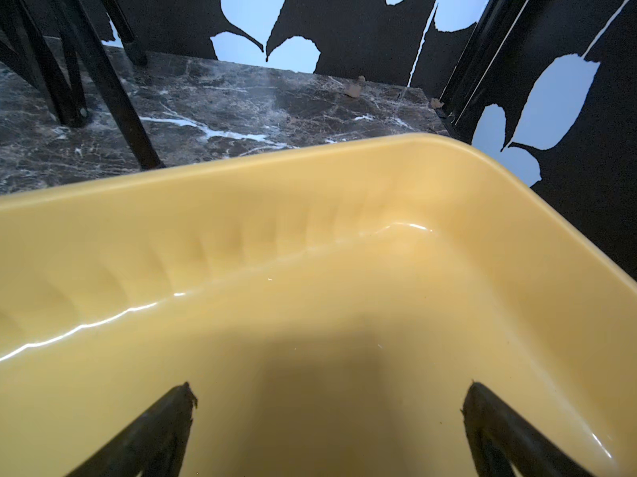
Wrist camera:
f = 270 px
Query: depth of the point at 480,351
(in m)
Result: 0.170 m
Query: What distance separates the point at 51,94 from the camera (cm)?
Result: 20.7 cm
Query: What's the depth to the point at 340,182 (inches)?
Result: 6.1 in
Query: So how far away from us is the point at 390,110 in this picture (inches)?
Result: 14.0 in
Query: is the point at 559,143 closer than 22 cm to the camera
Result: No
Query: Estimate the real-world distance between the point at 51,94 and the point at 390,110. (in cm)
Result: 33.5 cm
